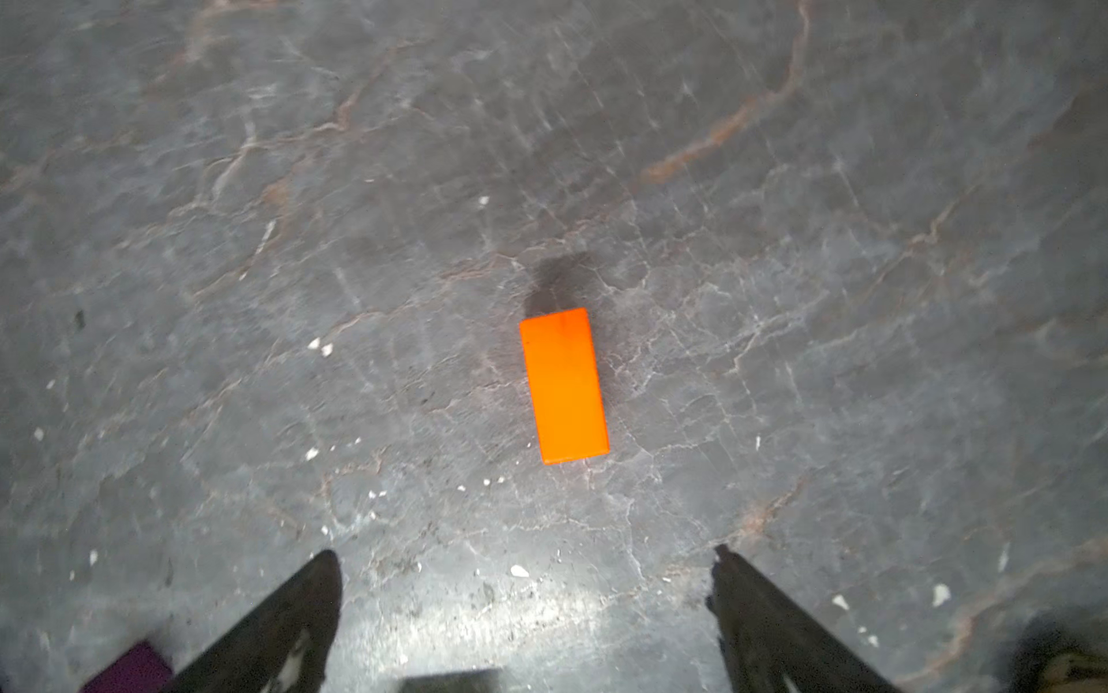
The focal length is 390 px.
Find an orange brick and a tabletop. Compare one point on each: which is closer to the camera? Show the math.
Orange brick: pixel (564, 384), depth ≈ 16.4 cm
Tabletop: pixel (240, 241), depth ≈ 19.9 cm
Depths: 16.4 < 19.9
Closer to the camera: orange brick
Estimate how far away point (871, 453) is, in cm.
18.9
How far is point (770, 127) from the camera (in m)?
0.18
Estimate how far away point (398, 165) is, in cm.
19.3
